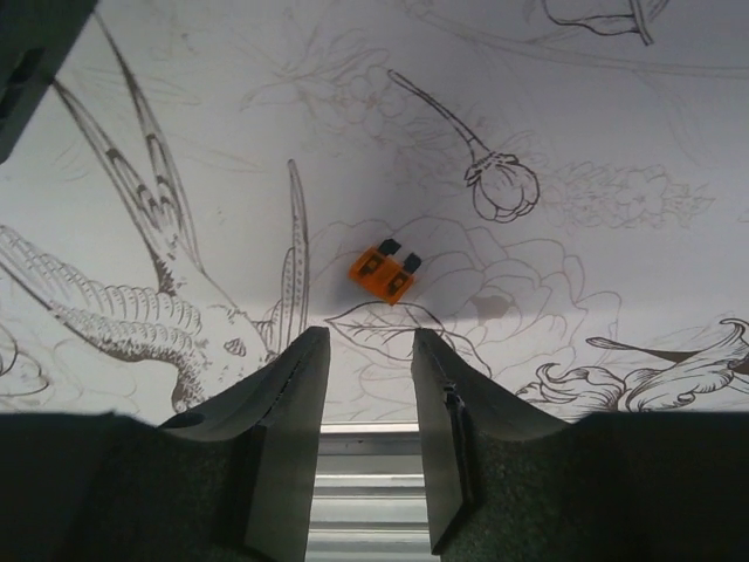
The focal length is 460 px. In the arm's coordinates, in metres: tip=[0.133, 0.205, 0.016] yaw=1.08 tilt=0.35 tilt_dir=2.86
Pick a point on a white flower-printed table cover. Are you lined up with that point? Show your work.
White flower-printed table cover: pixel (550, 146)
Going straight down, the gripper lands at: (365, 315)
Error right in the picture ≈ 0.052 m
Error up in the picture ≈ 0.060 m
Picture right, in the arm's axes = (cos(yaw), sin(yaw)) = (cos(1.08), sin(1.08)) = (0.471, 0.882)
Picture up, in the arm's axes = (-sin(yaw), cos(yaw)) = (-0.882, 0.471)
Move = error right × picture right + error up × picture up = 0.052 × (0.471, 0.882) + 0.060 × (-0.882, 0.471) = (-0.028, 0.074) m
Target = tip + move = (0.133, 0.205) + (-0.028, 0.074) = (0.105, 0.279) m
Distance to move = √((-0.028)² + 0.074²) = 0.079 m
Lined up (within 0.02 m)? 0.079 ≥ 0.02, so no
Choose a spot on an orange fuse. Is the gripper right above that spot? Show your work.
Orange fuse: pixel (386, 278)
Going straight down, the gripper lands at: (365, 315)
Error right in the picture ≈ 0.008 m
Error up in the picture ≈ 0.017 m
Picture right, in the arm's axes = (cos(yaw), sin(yaw)) = (cos(1.08), sin(1.08)) = (0.471, 0.882)
Picture up, in the arm's axes = (-sin(yaw), cos(yaw)) = (-0.882, 0.471)
Move = error right × picture right + error up × picture up = 0.008 × (0.471, 0.882) + 0.017 × (-0.882, 0.471) = (-0.011, 0.015) m
Target = tip + move = (0.133, 0.205) + (-0.011, 0.015) = (0.122, 0.220) m
Distance to move = √((-0.011)² + 0.015²) = 0.019 m
Lined up (within 0.02 m)? 0.019 < 0.02, so yes
